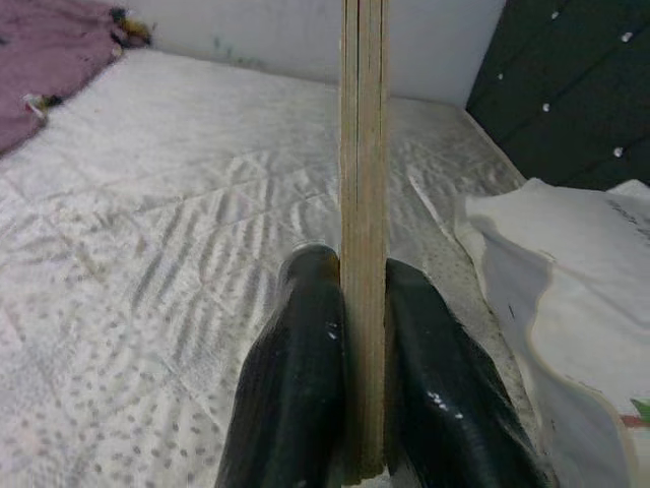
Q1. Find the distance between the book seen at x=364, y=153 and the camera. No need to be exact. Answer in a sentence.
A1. The book seen at x=364, y=153 is at a depth of 78 millimeters.

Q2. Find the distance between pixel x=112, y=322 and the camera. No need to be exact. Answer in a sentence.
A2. Pixel x=112, y=322 has a depth from the camera of 480 millimeters.

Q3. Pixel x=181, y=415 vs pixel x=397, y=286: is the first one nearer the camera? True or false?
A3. false

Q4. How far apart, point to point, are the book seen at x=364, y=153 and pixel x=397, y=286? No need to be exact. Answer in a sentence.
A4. Taking depth into account, the book seen at x=364, y=153 and pixel x=397, y=286 are 26 millimeters apart.

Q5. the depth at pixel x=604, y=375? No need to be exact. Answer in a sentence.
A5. From the lens, pixel x=604, y=375 is about 425 millimeters away.

